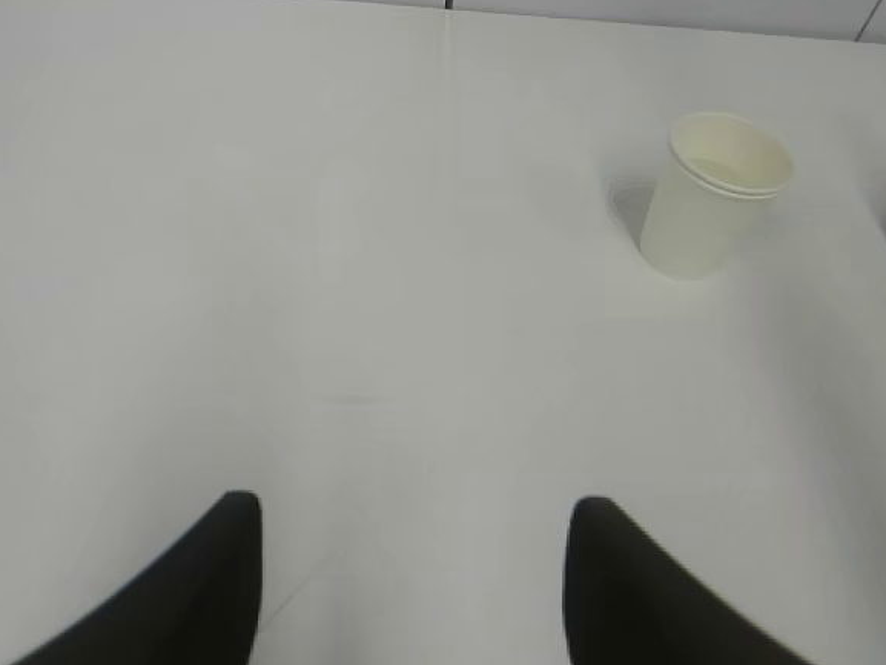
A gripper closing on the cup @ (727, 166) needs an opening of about 6.0 centimeters.
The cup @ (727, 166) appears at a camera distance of 48.6 centimeters.
